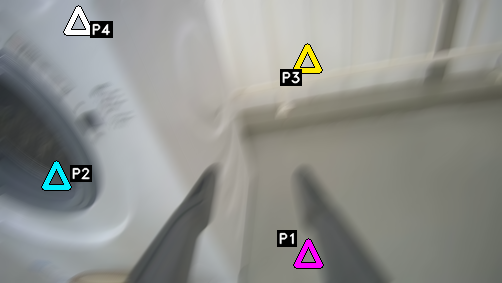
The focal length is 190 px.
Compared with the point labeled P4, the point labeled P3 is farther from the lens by 77.1 cm.
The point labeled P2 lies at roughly 43.0 cm from the camera.
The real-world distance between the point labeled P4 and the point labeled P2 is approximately 43.3 cm.
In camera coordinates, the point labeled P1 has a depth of 46.2 cm.
